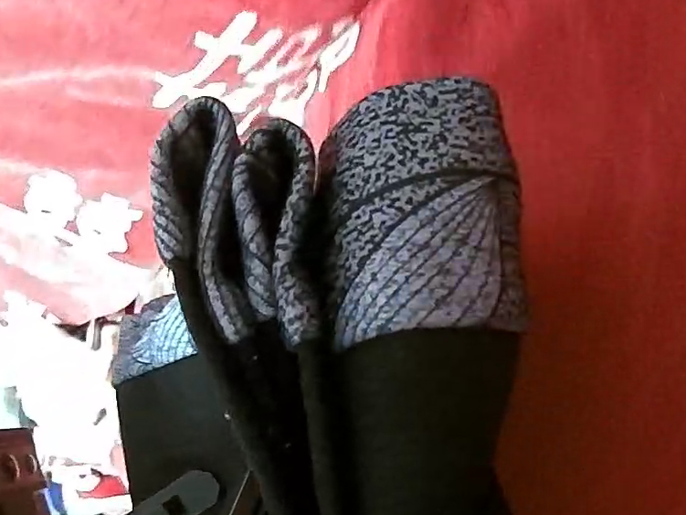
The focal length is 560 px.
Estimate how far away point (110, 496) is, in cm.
169.0
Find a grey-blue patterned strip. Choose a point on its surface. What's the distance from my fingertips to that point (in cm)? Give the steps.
Where the fingertips would meet: at (373, 497), depth ≈ 12.9 cm
Grey-blue patterned strip: at (418, 175), depth ≈ 10.0 cm
Forward = object depth - fingertip depth = 10.0 - 12.9 = -2.9 cm
Right of the fingertips ≈ 0.8 cm
Down from the fingertips ≈ -6.7 cm
Distance = √(forward² + right² + down²) = √((-2.9)² + 0.8² + (-6.7)²) = 7.3 cm
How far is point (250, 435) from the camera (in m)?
0.10
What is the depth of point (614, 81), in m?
0.16
